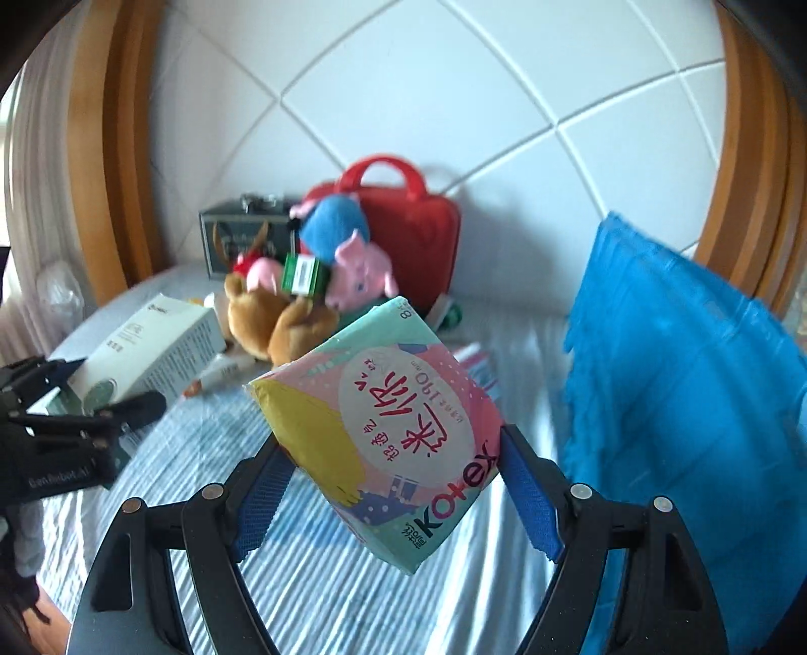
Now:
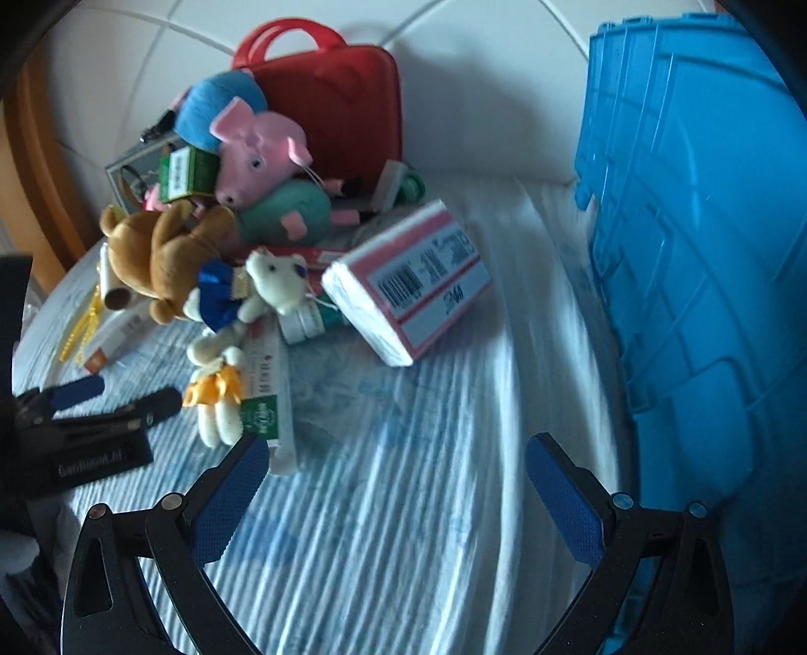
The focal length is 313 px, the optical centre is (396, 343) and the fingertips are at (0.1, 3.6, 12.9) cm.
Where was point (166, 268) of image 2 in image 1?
[292, 348]
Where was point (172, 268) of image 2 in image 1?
[297, 349]
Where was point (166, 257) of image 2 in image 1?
[292, 339]
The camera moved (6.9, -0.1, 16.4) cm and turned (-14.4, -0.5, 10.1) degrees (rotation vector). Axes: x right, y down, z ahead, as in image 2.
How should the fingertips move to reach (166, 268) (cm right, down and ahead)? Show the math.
Same point in image 1: (292, 348)
Lens distortion: too large to triangulate
Estimated depth ≈ 21.8 cm
Right of the camera ≈ -20.7 cm
Down from the camera ≈ -6.7 cm
Offset = (right, down, depth) − fingertips = (-20.7, -6.7, 21.8) − (0.1, 3.6, 12.9) = (-20.8, -10.3, 8.9) cm
If I closed now, would that point be between the fingertips? no
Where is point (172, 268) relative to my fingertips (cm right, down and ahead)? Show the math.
Same point in image 1: (297, 349)
Lens distortion: too large to triangulate
Estimated depth ≈ 21.8 cm
Right of the camera ≈ -19.8 cm
Down from the camera ≈ -6.6 cm
Offset = (right, down, depth) − fingertips = (-19.8, -6.6, 21.8) − (0.1, 3.6, 12.9) = (-19.9, -10.2, 8.9) cm
If I closed now, would that point be between the fingertips? no
